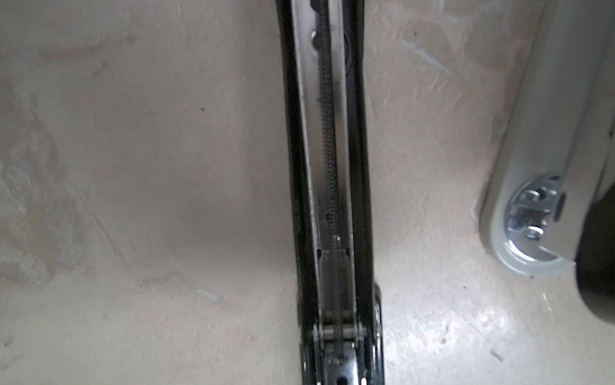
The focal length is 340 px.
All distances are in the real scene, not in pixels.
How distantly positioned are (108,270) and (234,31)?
9.7cm

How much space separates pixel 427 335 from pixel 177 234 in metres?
0.105

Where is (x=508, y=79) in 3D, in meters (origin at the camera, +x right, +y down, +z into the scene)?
(0.068, -0.036, 0.112)

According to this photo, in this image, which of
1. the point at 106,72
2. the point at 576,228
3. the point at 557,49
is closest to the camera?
the point at 576,228

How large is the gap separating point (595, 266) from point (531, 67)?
0.229 ft

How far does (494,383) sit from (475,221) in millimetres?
66

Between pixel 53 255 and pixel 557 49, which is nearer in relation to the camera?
pixel 557 49

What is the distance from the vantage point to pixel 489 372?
0.128 meters

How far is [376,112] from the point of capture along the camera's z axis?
11.8cm

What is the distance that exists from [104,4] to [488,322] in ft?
0.570

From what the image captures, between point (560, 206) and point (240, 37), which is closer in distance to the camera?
point (560, 206)

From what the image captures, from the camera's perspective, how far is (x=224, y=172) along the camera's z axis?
5.04 inches

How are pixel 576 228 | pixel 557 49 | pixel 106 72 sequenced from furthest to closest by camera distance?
pixel 106 72
pixel 557 49
pixel 576 228

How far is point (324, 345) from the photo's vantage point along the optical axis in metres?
0.106

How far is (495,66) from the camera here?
0.367ft

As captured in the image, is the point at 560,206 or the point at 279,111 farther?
the point at 279,111

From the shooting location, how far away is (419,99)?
0.116m

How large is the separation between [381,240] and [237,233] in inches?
2.15

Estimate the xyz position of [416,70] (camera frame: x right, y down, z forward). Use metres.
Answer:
(0.037, -0.038, 0.115)

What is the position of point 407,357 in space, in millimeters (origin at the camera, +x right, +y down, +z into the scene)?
(41, 63, 131)

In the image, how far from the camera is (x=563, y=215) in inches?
3.58

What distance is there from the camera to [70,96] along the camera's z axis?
0.131 metres

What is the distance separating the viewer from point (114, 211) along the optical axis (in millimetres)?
135
